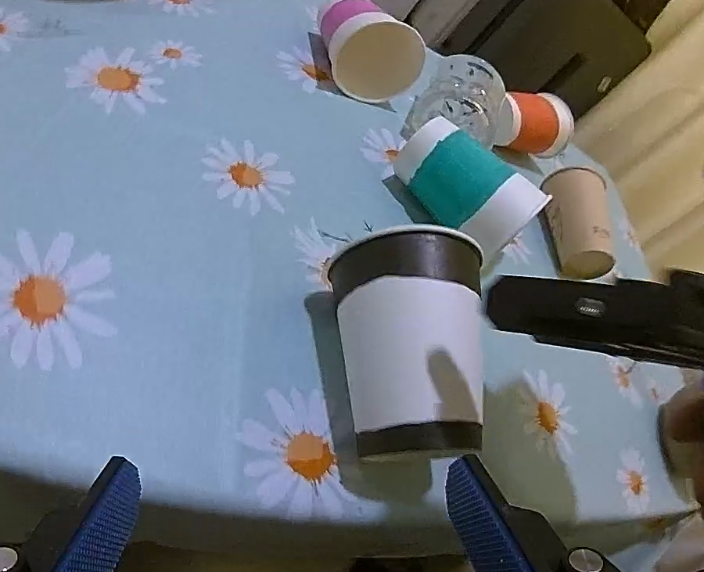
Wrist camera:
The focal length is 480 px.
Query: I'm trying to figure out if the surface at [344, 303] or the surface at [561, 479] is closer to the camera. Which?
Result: surface at [344, 303]
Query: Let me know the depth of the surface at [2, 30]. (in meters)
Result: 0.224
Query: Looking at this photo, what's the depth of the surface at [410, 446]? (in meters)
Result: 0.178
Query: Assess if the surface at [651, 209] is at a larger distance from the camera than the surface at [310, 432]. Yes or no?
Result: Yes
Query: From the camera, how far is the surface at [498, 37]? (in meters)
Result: 1.160
